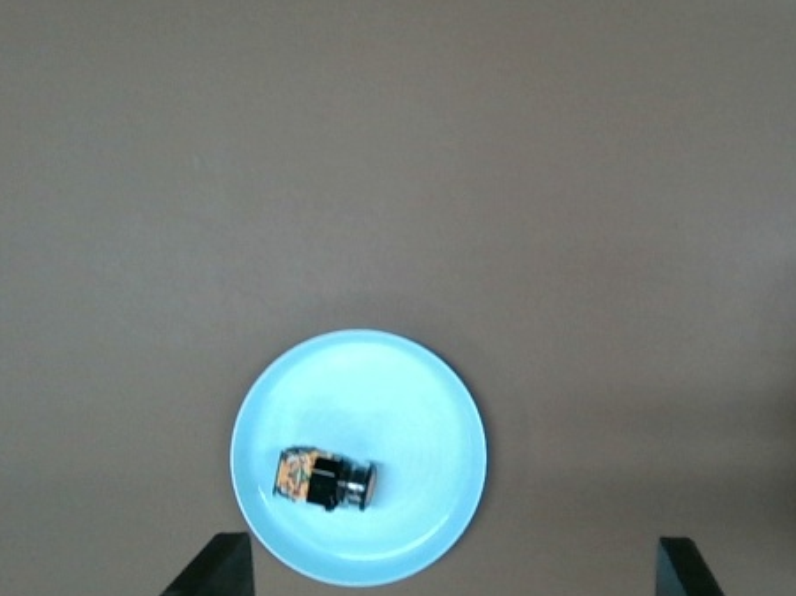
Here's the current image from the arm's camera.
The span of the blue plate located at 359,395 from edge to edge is 187 millimeters.
